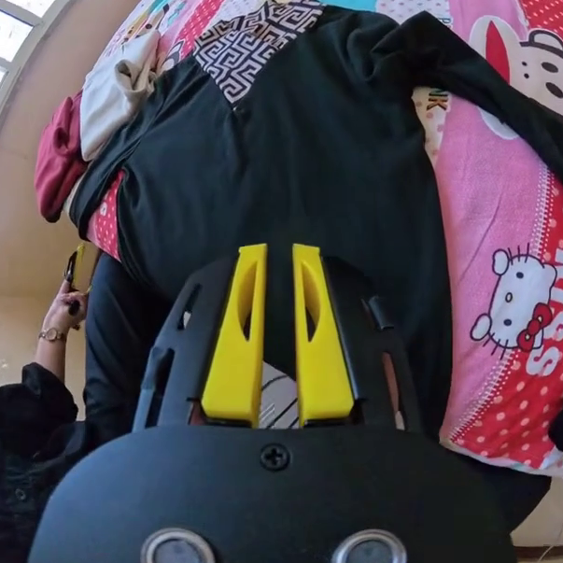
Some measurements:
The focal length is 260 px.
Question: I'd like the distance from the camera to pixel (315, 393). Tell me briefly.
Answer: I'd estimate 66 millimetres.

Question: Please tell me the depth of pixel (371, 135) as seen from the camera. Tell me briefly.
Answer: It's 214 millimetres away.

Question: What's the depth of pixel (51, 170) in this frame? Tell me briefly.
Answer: About 460 millimetres from the camera.

